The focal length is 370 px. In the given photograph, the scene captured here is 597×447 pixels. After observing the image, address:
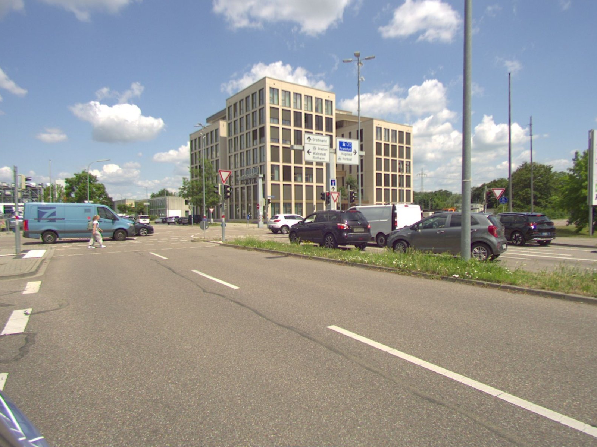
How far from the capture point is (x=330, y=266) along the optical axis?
1044 cm

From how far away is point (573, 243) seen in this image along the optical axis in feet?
62.6

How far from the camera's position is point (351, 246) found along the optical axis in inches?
571

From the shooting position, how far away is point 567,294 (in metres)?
5.76

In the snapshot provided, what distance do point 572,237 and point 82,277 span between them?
25823mm

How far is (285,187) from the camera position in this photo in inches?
2824

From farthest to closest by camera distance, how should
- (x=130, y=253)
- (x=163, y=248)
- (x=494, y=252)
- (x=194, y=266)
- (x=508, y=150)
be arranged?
(x=508, y=150)
(x=163, y=248)
(x=130, y=253)
(x=194, y=266)
(x=494, y=252)

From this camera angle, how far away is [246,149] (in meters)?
75.9

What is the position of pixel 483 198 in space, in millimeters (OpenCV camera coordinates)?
(13037, -1707, 26078)

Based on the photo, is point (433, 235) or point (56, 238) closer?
point (433, 235)

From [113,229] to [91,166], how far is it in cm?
3421

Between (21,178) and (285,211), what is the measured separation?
189 ft

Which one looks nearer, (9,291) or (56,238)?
(9,291)

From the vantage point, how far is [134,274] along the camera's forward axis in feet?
32.3

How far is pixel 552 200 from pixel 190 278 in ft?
127

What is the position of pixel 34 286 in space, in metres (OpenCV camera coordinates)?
(-5.84, 1.36, 8.29)

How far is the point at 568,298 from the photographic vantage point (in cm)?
560

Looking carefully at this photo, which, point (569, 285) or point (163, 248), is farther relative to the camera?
point (163, 248)

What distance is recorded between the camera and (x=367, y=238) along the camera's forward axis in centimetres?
1460

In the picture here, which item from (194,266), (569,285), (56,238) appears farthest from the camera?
(56,238)

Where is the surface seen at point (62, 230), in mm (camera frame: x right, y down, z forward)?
(-13565, 405, 21453)

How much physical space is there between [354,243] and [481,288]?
7.67m

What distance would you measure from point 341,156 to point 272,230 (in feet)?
27.8
